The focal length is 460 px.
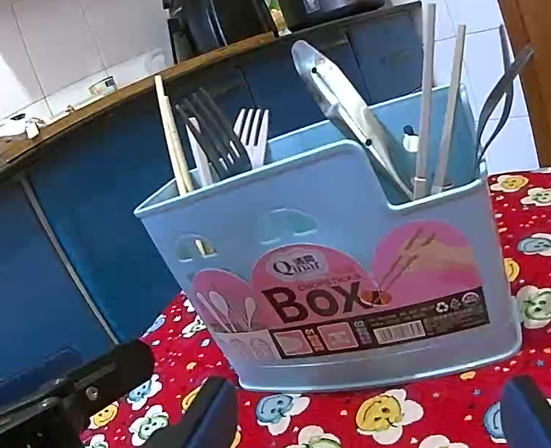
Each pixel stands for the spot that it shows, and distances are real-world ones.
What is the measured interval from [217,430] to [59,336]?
0.625 meters

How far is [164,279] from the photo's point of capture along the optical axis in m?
0.758

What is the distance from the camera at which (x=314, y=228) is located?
0.704 ft

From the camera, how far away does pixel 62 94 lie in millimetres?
1107

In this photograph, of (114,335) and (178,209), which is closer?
(178,209)

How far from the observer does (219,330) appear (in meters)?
0.281

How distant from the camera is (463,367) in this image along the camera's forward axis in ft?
0.747

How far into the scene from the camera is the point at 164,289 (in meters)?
0.757

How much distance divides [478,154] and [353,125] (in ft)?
0.232

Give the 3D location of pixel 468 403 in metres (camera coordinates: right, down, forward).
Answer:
(0.097, 0.092, 0.204)

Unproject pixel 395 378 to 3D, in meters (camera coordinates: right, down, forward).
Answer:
(0.067, 0.089, 0.244)

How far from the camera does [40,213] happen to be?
24.52 inches

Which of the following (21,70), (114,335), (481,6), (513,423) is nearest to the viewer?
(513,423)

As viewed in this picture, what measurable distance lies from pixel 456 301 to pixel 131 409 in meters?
0.273

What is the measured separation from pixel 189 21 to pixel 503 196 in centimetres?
95.2

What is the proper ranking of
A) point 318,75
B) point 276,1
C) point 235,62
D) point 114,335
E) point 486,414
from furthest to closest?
point 276,1
point 235,62
point 114,335
point 318,75
point 486,414

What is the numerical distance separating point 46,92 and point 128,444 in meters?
1.061

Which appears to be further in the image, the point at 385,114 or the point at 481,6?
the point at 481,6

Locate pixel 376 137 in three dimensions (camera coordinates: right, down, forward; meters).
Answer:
(0.054, -0.048, 0.242)

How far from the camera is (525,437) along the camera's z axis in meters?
0.084

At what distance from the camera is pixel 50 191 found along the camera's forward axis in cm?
62.9

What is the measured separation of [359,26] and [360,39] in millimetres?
40

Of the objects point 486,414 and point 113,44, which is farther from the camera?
point 113,44
